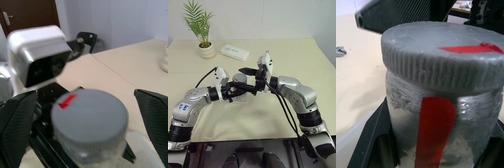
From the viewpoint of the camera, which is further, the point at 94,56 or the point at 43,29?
the point at 94,56

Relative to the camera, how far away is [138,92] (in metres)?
0.097

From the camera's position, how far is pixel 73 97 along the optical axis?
0.307ft

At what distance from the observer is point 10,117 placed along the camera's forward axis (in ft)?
0.199

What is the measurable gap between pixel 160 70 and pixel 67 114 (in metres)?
0.521

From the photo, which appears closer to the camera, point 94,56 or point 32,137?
point 32,137

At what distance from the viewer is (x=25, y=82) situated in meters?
0.117

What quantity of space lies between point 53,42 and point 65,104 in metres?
0.051

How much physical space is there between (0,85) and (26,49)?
110mm

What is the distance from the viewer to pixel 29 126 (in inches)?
3.08

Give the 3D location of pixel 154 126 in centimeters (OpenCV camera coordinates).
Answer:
(4.0, 2.4, 8.1)

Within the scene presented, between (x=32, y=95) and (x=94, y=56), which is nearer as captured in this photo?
(x=32, y=95)

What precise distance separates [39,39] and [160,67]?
53.4 cm

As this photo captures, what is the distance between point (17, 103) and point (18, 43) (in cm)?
4.7

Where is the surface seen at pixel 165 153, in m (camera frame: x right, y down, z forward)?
(0.041, 0.035, 0.072)

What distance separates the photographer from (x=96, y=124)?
7.8 centimetres

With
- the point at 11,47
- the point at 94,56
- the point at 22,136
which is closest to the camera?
the point at 22,136

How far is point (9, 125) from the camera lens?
0.059 metres

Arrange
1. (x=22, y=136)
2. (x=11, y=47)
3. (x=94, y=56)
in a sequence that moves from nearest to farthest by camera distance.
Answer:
(x=22, y=136)
(x=11, y=47)
(x=94, y=56)

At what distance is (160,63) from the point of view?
1.829ft

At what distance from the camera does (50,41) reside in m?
0.107

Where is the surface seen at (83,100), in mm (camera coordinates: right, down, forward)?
(-1, 11, 91)
